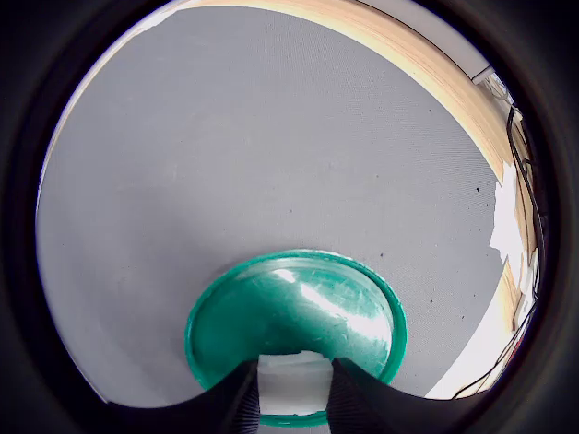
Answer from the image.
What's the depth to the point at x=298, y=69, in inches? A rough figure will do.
4 in.

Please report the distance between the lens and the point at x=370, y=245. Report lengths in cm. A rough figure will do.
9 cm.

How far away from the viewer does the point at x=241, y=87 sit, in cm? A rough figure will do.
10 cm.

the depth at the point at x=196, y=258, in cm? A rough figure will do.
9 cm.

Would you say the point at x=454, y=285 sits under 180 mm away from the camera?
Yes.

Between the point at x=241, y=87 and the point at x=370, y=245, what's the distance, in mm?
83 mm.

